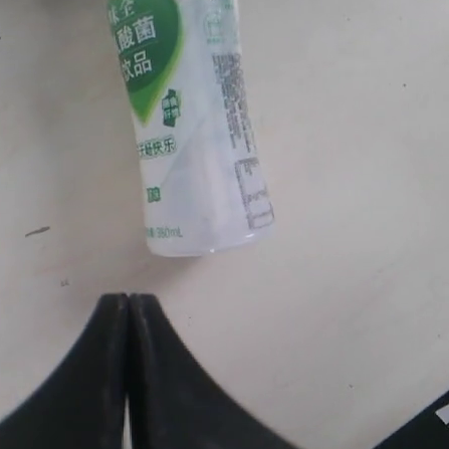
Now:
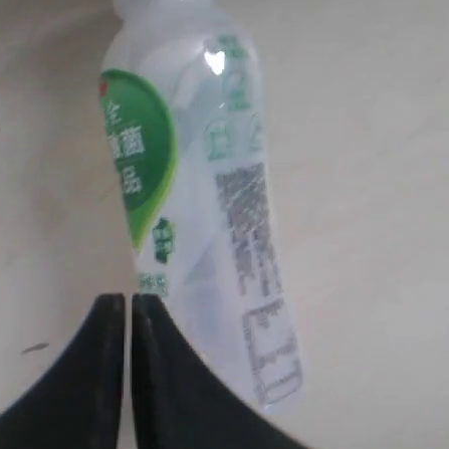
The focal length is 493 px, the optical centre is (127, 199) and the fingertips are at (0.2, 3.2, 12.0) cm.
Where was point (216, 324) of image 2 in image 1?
[215, 170]
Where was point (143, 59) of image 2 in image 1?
out of view
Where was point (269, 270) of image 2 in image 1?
[249, 134]
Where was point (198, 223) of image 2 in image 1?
[199, 92]
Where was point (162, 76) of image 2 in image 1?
out of view
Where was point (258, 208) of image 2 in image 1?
[240, 87]
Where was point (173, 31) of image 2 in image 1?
out of view
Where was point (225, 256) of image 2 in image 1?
[220, 119]
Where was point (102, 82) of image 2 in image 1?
out of view
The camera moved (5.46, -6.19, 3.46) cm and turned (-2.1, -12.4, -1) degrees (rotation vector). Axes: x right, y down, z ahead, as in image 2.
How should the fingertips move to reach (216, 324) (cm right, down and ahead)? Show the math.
In image 1: (215, 170)
Lens distortion: small
With the camera's turn undone = (215, 170) rotated by (2.1, 12.4, 1) degrees = (333, 152)
Disparity in y = 152 - 324 = -172 px
Pixels from centre = 152 - 199 = -47 px
Depth = (focal length * move down - pixels from centre * move ahead) / disparity = (493 * (-6.19) - (-47) * 3.46) / (-172) = (-3051.67 - (-162.62)) / (-172) = -2889.05 / (-172) = 16.8 cm
Right of the camera = (x - centre x) * depth / focal length = (216 - 127) * 16.8 / 493 = 3.0 cm
Down from the camera = (y - centre y) * depth / focal length = (324 - 199) * 16.8 / 493 = 4.3 cm
From the fingertips = (right, down, depth) - fingertips = (3.0, 4.3, 16.8) - (0.2, 3.2, 12.0) = (2.8, 1.1, 4.8) cm
Between the fingers? no
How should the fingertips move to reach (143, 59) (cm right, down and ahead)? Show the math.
In image 1: out of view, so can't triangulate
Depth by eye ≈ 17.2 cm
Right of the camera = (x - centre x) * depth / focal length = (143 - 127) * 17.2 / 493 = 0.6 cm
Down from the camera = (y - centre y) * depth / focal length = (59 - 199) * 17.2 / 493 = -4.9 cm
From the fingertips = (right, down, depth) - fingertips = (0.6, -4.9, 17.2) - (0.2, 3.2, 12.0) = (0.4, -8.1, 5.2) cm
Between the fingers? no
